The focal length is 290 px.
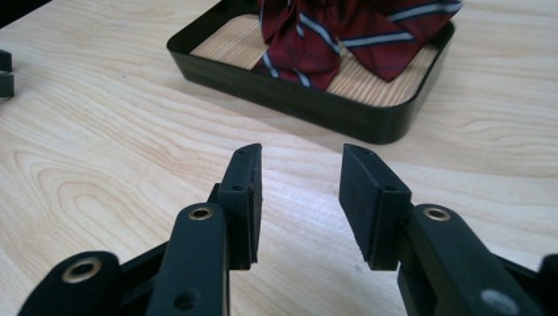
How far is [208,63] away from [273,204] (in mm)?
116

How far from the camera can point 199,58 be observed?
0.685ft

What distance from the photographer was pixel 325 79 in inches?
7.79

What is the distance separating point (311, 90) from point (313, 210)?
6.8 cm

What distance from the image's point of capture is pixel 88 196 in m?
0.187

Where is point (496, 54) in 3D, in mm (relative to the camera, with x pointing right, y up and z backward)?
(151, 71, -196)

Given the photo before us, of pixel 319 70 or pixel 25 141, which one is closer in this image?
pixel 319 70

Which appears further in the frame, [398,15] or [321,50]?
[321,50]

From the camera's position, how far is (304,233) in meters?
0.145

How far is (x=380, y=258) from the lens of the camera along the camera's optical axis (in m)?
0.078

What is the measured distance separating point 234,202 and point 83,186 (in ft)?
0.567

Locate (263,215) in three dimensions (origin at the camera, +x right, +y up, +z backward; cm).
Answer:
(-0.8, -3.1, -15.5)

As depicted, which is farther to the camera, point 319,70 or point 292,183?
point 319,70

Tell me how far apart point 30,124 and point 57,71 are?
0.281ft

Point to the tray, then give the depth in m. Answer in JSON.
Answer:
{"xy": [309, 109], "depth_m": 0.179}

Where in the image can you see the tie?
(342, 33)

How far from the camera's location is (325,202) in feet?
0.501

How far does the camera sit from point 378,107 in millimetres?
146

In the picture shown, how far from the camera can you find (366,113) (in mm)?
153
